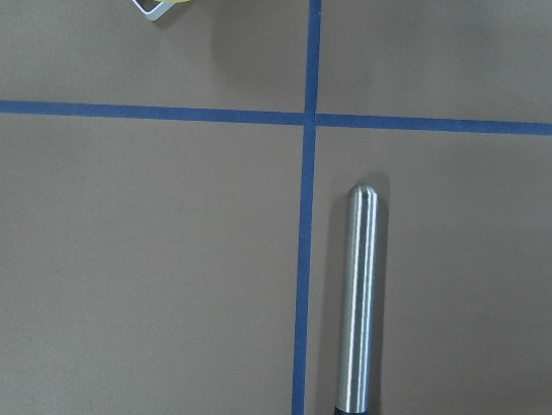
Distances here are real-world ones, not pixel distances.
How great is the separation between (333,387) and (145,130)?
0.837 ft

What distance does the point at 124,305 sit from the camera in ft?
1.243

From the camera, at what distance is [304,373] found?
379 millimetres

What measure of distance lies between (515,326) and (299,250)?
18.5cm

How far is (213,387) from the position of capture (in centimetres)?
37.9

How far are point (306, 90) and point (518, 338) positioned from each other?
0.262 meters

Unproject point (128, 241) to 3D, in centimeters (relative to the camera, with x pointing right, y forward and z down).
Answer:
(-11.8, 37.8, 2.8)

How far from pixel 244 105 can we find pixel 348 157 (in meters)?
0.093

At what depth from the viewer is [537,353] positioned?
0.378 meters

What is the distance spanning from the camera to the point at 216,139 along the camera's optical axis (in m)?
0.376

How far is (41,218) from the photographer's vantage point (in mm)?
378

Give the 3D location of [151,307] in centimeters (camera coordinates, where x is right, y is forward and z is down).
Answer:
(-10.0, 37.9, 8.0)

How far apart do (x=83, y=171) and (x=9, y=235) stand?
78mm

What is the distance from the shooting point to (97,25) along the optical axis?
0.375 meters

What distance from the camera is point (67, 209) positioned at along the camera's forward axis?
378mm

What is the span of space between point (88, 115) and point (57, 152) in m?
0.039

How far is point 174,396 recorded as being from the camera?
380mm

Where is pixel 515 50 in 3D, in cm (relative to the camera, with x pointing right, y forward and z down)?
(19.1, 37.4, -12.6)
